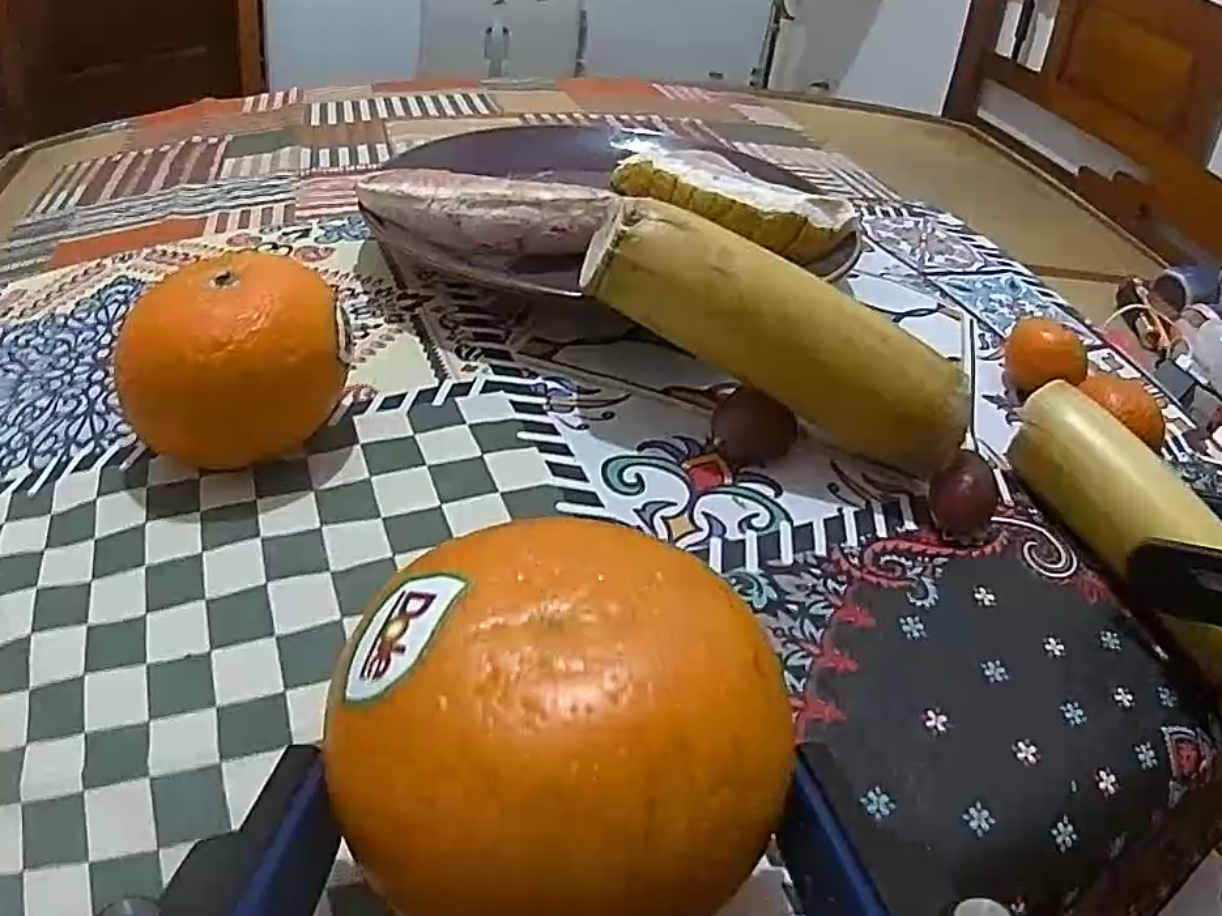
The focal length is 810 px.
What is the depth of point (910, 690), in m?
0.162
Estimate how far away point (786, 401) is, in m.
0.202
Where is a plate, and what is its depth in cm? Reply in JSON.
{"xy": [529, 149], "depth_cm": 34.8}
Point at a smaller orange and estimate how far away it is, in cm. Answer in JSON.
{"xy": [1044, 349], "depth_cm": 24.8}
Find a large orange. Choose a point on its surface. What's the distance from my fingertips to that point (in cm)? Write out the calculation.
Where the fingertips would meet: pixel (563, 762), depth ~ 13.1 cm
Large orange: pixel (558, 733), depth ~ 8.9 cm
Ahead = object depth - fingertip depth = 8.9 - 13.1 = -4.2 cm
Right of the fingertips ~ 0.0 cm
Down from the fingertips ~ -1.4 cm
Total distance = sqrt(ahead**2 + right**2 + down**2) = sqrt((-4.2)**2 + 0.0**2 + (-1.4)**2) = 4.4 cm
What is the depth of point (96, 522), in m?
0.185
